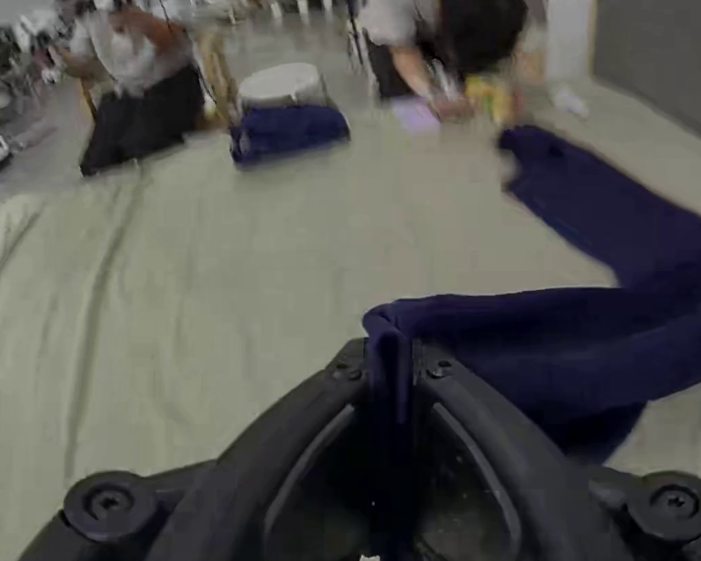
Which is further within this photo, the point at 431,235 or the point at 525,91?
the point at 525,91

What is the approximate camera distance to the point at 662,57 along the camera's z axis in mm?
611

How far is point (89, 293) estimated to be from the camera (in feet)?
1.902

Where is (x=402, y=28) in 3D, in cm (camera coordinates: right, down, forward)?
(12.5, -64.0, 83.9)

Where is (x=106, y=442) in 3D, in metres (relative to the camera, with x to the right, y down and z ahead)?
(-0.292, 0.211, 0.396)

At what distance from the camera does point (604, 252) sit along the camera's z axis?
0.460m

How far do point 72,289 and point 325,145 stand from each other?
594 millimetres

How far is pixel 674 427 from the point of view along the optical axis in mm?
294

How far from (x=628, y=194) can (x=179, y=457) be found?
731 millimetres

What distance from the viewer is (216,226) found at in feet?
2.164

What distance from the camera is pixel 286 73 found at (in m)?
1.334

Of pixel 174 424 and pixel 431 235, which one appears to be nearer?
pixel 174 424

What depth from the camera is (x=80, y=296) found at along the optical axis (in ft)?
1.897

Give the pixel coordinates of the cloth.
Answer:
(621,340)

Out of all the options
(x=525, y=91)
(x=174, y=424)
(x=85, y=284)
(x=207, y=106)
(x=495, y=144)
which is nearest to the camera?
(x=174, y=424)

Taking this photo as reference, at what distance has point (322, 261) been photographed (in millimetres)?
556

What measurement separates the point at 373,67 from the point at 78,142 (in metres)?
3.063

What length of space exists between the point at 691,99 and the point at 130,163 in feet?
4.749
